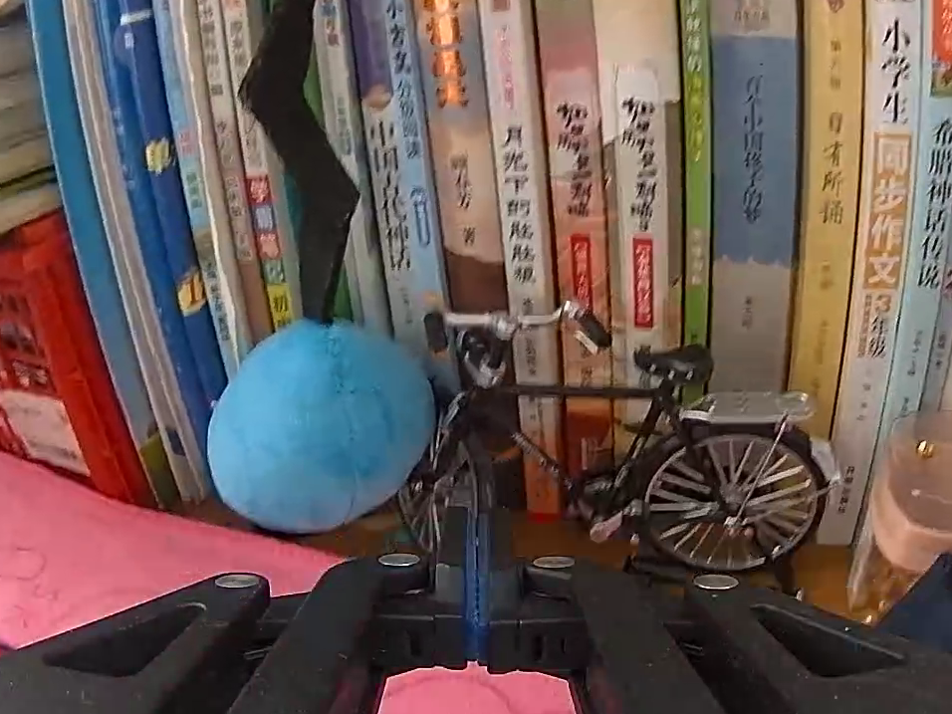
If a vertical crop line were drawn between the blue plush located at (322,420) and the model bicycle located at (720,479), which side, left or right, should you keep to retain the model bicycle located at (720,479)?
right
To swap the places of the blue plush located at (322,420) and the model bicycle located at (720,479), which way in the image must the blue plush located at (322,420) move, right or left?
right
